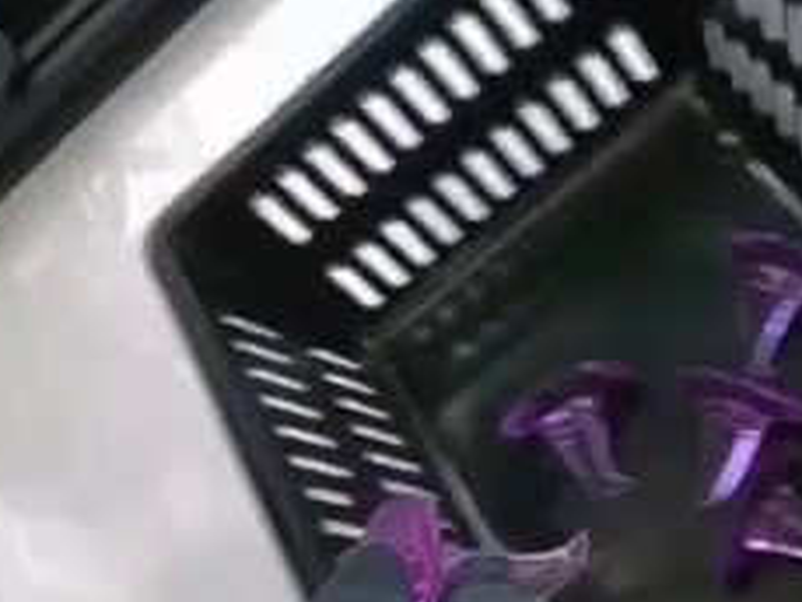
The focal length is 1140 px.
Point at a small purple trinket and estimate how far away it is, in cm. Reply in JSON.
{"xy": [576, 414], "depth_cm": 20.8}
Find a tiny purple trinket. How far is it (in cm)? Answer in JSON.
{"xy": [754, 414], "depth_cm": 19.1}
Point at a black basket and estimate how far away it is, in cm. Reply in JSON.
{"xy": [639, 85], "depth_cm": 21.7}
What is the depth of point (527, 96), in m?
0.213
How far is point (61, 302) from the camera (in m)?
0.312
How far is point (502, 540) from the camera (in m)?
0.209
